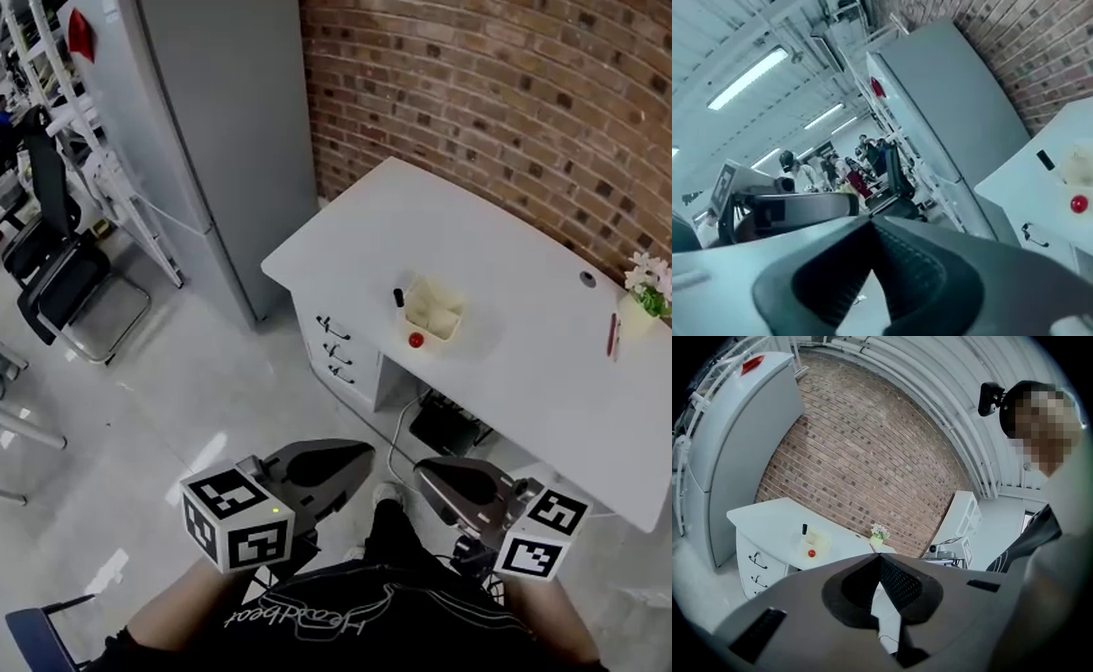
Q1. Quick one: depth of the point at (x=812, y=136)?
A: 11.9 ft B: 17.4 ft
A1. A

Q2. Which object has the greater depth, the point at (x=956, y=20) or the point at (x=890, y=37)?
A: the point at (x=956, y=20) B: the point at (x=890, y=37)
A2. B

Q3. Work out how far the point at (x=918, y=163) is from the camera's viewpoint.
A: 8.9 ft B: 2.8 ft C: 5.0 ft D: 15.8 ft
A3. C

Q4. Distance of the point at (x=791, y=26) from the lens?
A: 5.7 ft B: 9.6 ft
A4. A

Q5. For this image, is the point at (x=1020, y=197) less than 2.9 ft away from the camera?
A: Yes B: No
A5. A

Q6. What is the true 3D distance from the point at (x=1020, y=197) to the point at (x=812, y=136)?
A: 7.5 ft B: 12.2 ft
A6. B

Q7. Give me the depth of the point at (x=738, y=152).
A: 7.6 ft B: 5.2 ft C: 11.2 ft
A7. C

